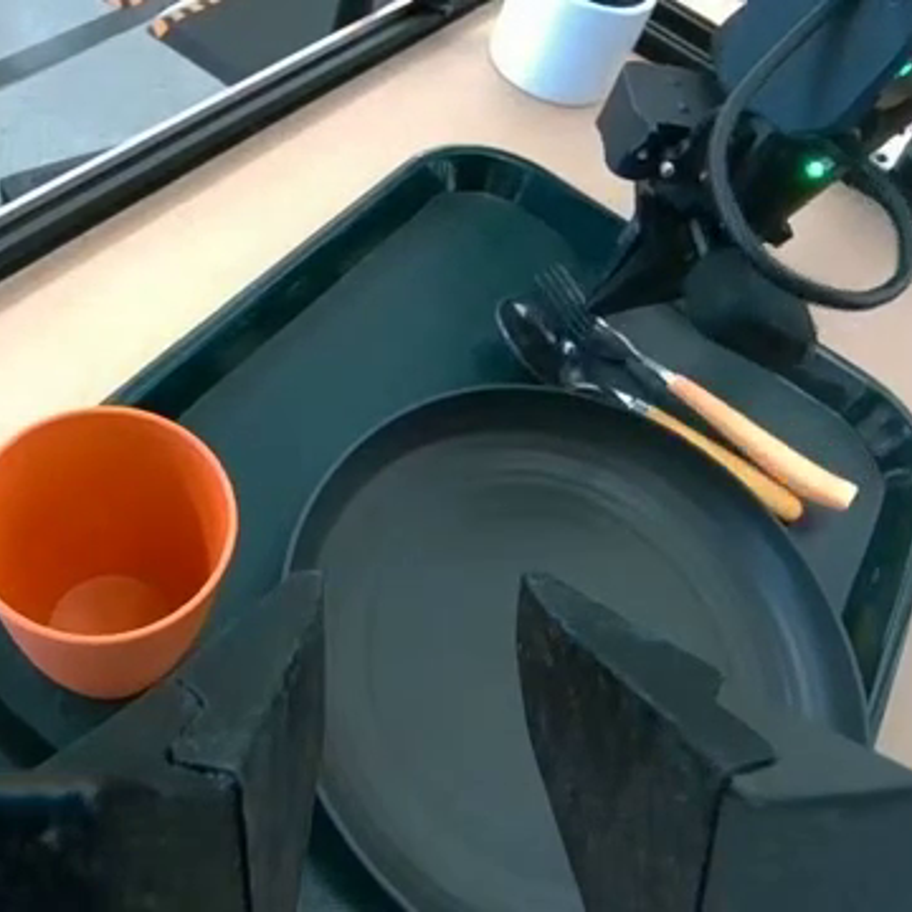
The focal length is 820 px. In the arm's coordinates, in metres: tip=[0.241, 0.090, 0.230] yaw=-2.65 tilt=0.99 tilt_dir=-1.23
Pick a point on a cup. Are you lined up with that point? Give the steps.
Cup: at (97, 545)
Where the gripper would land if lowered straight down: (232, 883)
Offset right in the picture ≈ -0.068 m
Offset up in the picture ≈ 0.119 m
Picture right, in the arm's axes = (cos(yaw), sin(yaw)) = (cos(-2.65), sin(-2.65)) = (-0.882, -0.472)
Picture up, in the arm's axes = (-sin(yaw), cos(yaw)) = (0.472, -0.882)
Move = offset right × picture right + offset up × picture up = -0.068 × (-0.882, -0.472) + 0.119 × (0.472, -0.882) = (0.116, -0.073) m
Target = tip + move = (0.241, 0.090) + (0.116, -0.073) = (0.357, 0.017) m
Length of the move = √(0.116² + (-0.073)²) = 0.137 m
Lined up (within 0.02 m)? 0.137 ≥ 0.02, so no
